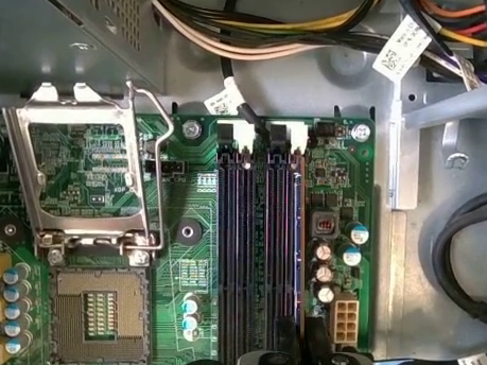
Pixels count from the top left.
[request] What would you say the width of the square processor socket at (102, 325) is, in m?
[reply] roughly 0.040 meters
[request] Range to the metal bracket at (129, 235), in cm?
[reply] 17.3 centimeters from the camera.
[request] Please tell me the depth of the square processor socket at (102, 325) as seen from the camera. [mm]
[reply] Somewhere near 180 millimeters.
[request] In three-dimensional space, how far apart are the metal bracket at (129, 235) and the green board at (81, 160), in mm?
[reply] It comes to 38 millimeters.
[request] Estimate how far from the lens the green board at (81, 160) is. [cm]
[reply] It's roughly 17.5 centimeters from the lens.
